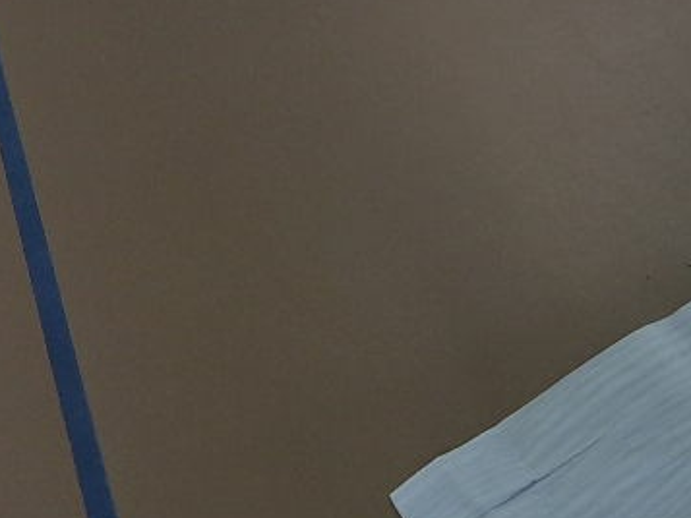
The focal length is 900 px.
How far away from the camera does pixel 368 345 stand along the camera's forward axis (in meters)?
0.37

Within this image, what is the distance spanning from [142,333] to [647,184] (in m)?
0.23

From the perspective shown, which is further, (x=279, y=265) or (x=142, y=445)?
(x=279, y=265)

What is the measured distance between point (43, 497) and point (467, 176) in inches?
8.64

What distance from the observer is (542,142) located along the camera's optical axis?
417mm

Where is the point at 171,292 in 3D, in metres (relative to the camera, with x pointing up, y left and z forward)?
(-0.014, 0.072, 0.382)

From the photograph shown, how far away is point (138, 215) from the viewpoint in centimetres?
40.4

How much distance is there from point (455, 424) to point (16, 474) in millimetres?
165

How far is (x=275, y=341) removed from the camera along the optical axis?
36.8 centimetres

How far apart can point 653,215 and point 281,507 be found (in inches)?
8.04

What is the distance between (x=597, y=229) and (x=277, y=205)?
0.14 m

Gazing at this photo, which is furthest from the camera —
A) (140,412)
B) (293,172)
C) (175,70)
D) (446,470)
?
(175,70)

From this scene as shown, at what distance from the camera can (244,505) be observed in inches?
13.11

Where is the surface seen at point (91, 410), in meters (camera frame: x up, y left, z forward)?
(-0.059, 0.098, 0.356)

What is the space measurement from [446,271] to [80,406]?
0.16m

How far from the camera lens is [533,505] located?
1.069ft

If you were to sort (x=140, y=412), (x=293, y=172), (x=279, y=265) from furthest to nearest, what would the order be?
(x=293, y=172), (x=279, y=265), (x=140, y=412)

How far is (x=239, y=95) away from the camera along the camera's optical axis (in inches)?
17.29

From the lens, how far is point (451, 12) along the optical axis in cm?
46.5

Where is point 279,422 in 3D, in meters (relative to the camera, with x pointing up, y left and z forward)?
(-0.063, 0.025, 0.350)

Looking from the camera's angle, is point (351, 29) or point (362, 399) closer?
point (362, 399)

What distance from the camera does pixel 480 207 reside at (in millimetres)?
399
